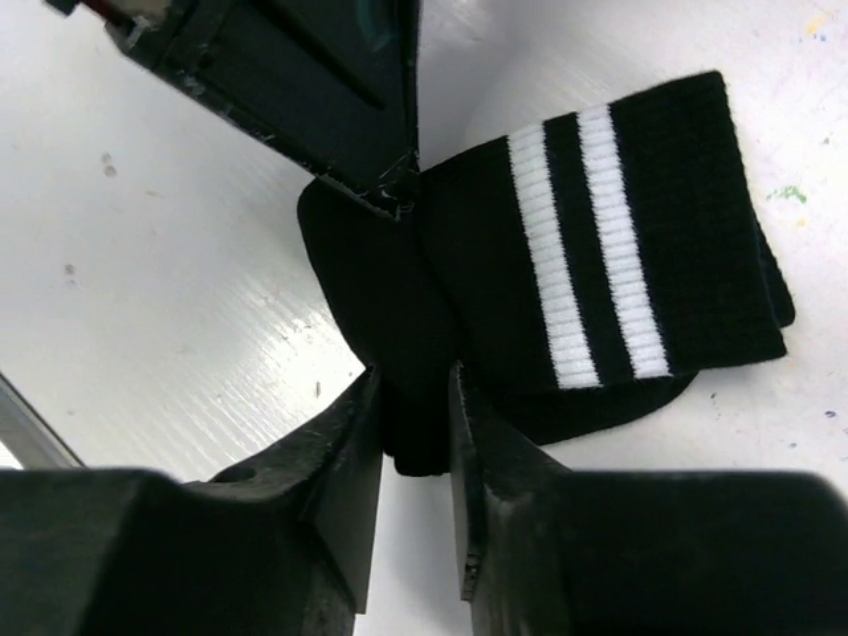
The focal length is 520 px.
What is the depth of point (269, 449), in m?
0.090
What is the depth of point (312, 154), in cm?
12.2
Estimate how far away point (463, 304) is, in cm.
15.1
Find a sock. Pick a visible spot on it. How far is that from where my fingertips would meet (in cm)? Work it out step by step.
Where the fingertips would meet: pixel (416, 380), depth ≈ 14.9 cm
Sock: pixel (596, 248), depth ≈ 14.0 cm
Ahead = object depth - fingertip depth = 14.0 - 14.9 = -0.9 cm
Right of the fingertips ≈ 4.9 cm
Down from the fingertips ≈ -3.6 cm
Total distance = √(ahead² + right² + down²) = √((-0.9)² + 4.9² + (-3.6)²) = 6.1 cm
